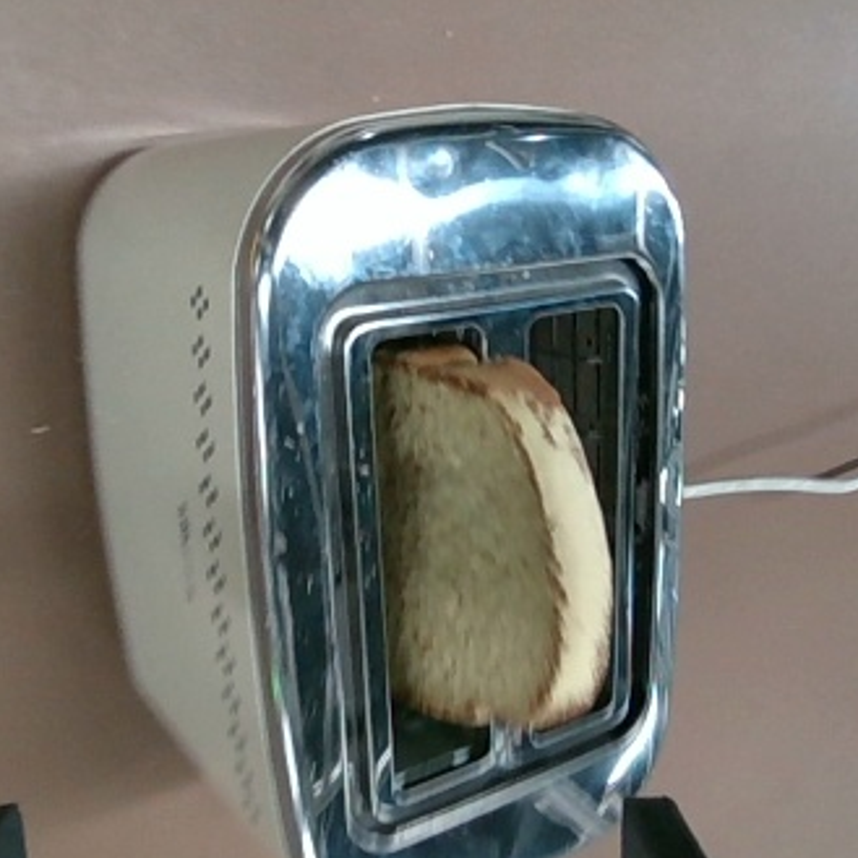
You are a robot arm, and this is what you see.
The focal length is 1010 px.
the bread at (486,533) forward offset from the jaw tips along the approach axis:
10 centimeters
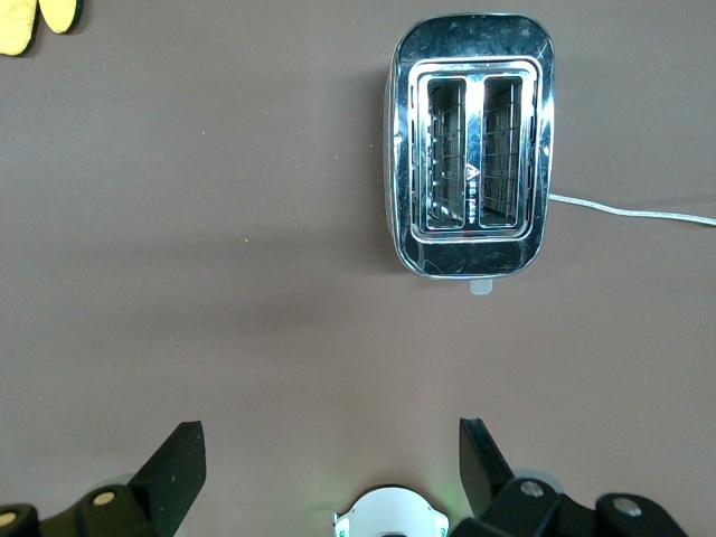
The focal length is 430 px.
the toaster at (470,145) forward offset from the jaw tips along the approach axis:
26 centimeters
